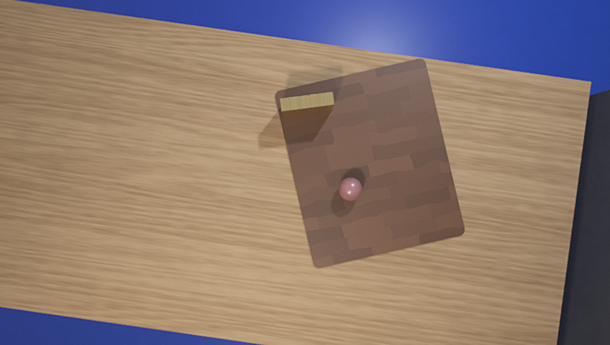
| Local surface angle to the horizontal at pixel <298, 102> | 0 deg |
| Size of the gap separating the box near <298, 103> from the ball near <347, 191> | 131 mm |
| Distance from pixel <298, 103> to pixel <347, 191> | 179 mm |
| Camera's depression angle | 89 deg |
